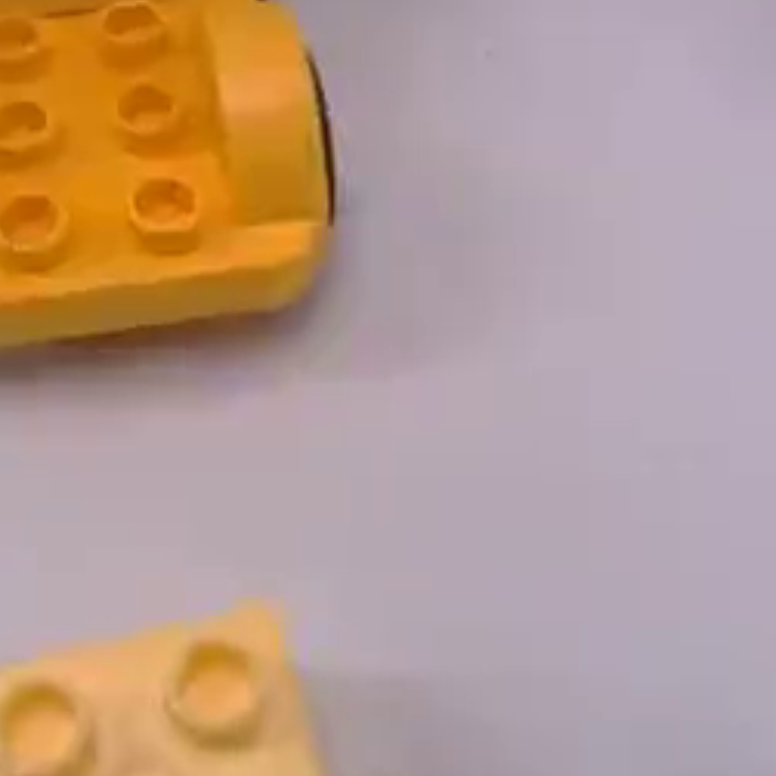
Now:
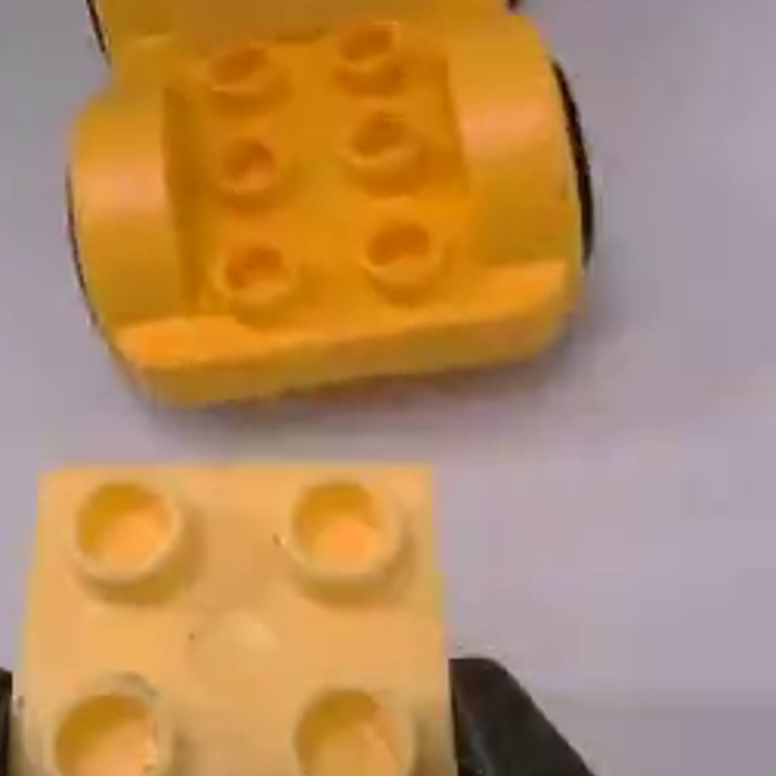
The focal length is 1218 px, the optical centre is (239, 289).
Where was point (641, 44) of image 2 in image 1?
[366, 33]
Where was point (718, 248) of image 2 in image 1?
[439, 209]
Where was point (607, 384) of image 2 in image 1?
[348, 326]
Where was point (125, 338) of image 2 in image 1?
out of view
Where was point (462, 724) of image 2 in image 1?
on the gripper
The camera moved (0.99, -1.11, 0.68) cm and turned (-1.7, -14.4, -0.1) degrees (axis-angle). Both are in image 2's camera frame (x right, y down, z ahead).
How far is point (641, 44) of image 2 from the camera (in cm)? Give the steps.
Same point in image 1: (366, 33)
Lens distortion: small
Without the rotation = (366, 33) rotated by (1.7, 14.4, 0.1) degrees = (693, -22)
Parallax in y = -22 - 44 = -66 px
Pixels from centre = -22 - 289 = -311 px
Depth = (focal length * move down - pixels from centre * move ahead) / parallax = (1218 * (-1.11) - (-311) * 0.68) / (-66) = (-1351.98 - (-211.48)) / (-66) = -1140.5 / (-66) = 17.3 cm
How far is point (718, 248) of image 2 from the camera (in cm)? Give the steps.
Same point in image 1: (439, 209)
Lens distortion: small
Without the rotation = (439, 209) rotated by (1.7, 14.4, 0.1) degrees = (775, 165)
Parallax in y = 165 - 248 = -83 px
Pixels from centre = 165 - 289 = -124 px
Depth = (focal length * move down - pixels from centre * move ahead) / parallax = (1218 * (-1.11) - (-124) * 0.68) / (-83) = (-1351.98 - (-84.32)) / (-83) = -1267.66 / (-83) = 15.3 cm
